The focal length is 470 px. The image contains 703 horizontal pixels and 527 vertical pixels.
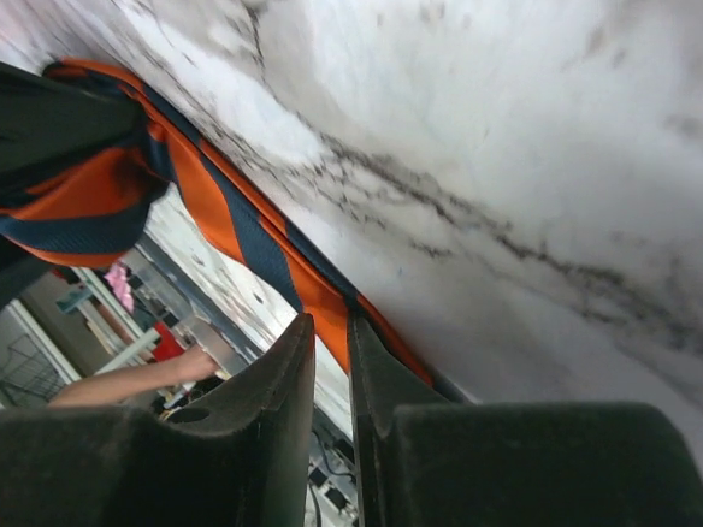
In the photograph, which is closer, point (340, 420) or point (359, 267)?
point (359, 267)

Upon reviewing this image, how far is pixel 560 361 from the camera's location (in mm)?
89

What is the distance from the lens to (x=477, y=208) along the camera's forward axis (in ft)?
0.253

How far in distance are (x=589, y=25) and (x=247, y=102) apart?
0.081m

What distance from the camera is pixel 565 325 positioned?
0.081 m

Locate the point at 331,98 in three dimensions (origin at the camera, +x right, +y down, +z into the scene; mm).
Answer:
(-4, -30, 85)

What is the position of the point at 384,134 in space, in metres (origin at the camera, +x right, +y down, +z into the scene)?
(0.006, -0.022, 0.081)

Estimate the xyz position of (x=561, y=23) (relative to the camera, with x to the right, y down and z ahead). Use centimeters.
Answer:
(2.2, -2.5, 4.8)

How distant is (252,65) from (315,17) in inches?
1.09

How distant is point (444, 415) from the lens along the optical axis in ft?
0.111

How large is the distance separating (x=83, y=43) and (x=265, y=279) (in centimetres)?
11.2

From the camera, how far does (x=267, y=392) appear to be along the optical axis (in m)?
0.085

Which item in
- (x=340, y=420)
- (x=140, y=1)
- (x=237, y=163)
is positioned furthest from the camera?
(x=340, y=420)

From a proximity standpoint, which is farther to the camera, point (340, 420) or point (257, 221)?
point (340, 420)

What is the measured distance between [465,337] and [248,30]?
8.0 centimetres

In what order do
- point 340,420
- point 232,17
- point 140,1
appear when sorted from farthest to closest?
point 340,420 > point 140,1 > point 232,17

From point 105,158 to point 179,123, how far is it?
2.9 cm

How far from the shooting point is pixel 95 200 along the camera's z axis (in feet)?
0.501

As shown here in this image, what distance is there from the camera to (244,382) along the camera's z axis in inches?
3.55

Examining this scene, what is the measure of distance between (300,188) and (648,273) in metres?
0.082

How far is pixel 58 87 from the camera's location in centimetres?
15.5

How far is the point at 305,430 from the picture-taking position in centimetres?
11.4

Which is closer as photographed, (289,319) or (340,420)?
(289,319)
